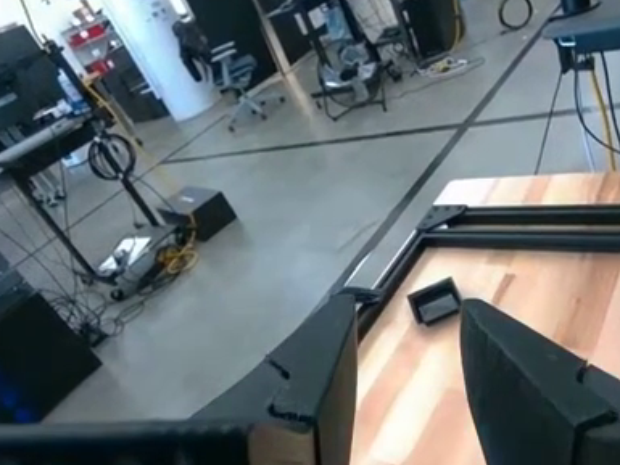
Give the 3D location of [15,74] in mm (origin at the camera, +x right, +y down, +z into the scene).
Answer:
(-1460, -788, 2742)

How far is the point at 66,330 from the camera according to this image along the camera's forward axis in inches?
102.98

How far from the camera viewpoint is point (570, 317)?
52.8 centimetres

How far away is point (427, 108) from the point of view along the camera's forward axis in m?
3.563

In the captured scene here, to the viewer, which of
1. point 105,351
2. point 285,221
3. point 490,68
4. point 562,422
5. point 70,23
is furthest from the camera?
point 70,23

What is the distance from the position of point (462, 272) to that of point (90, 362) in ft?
8.054

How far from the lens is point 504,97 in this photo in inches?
125.14

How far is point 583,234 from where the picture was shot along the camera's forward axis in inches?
23.74

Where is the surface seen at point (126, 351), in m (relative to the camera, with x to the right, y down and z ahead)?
(-0.905, 0.593, 2.703)

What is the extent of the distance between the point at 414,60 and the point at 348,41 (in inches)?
23.83

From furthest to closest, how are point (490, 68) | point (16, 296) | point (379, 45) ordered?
1. point (379, 45)
2. point (490, 68)
3. point (16, 296)

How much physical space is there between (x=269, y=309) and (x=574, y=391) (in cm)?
239.2

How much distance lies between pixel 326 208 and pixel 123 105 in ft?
13.167

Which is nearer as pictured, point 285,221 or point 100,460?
point 100,460

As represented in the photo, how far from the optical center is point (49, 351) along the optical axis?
255.4 centimetres

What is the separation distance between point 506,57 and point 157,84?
11.929 ft

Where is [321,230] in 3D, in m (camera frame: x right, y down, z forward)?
(0.067, -0.009, 2.819)

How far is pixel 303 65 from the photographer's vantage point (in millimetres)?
5699

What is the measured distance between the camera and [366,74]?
162.16 inches

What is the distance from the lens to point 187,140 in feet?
17.860

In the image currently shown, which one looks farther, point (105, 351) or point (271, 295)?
point (105, 351)

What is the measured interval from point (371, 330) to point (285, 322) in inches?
65.22

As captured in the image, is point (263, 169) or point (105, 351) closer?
point (105, 351)
